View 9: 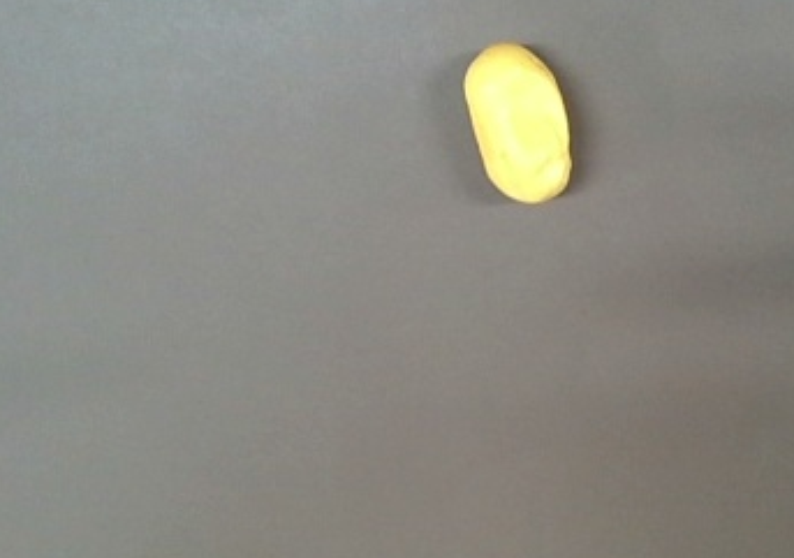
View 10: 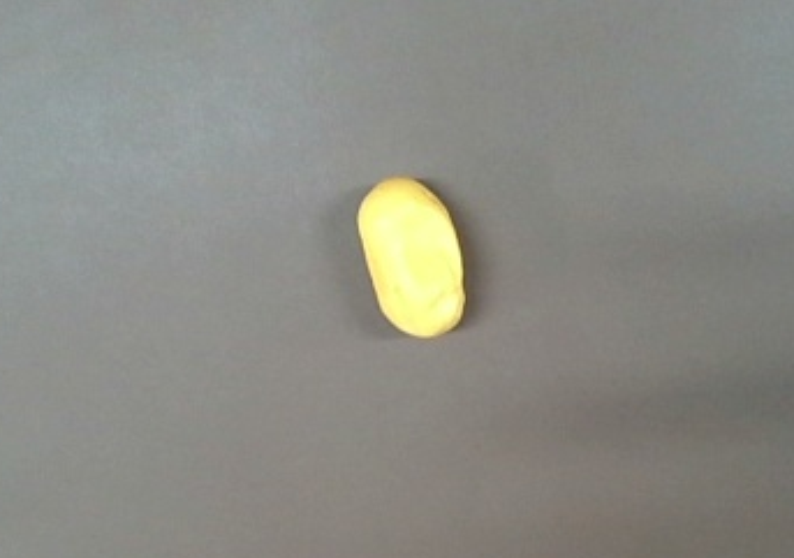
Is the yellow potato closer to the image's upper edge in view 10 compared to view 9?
no
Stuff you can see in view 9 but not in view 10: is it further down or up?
down
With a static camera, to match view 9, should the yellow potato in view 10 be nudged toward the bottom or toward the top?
toward the top
